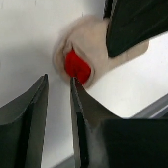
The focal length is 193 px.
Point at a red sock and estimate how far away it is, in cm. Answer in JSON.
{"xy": [77, 65], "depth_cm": 16.1}
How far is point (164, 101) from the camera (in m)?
0.29
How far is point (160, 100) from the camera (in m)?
0.29
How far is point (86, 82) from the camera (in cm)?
16.2
